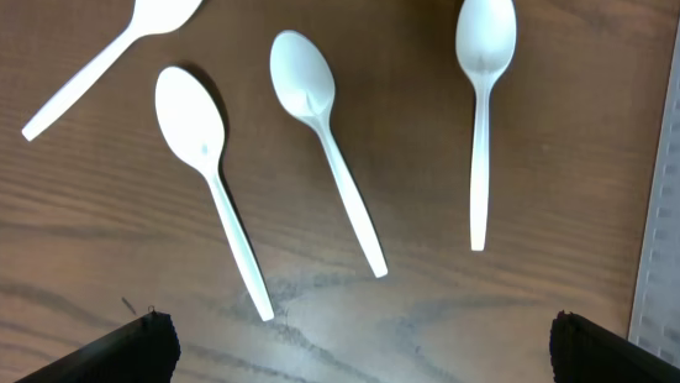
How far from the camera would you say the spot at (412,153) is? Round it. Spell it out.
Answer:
twenty-six centimetres
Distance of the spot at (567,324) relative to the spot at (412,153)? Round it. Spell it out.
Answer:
eighteen centimetres
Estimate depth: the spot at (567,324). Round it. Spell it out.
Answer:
nine centimetres
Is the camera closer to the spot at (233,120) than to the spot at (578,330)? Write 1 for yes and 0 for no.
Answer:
0
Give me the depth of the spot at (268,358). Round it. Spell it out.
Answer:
twenty-six centimetres
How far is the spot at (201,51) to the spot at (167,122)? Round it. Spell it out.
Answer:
five centimetres
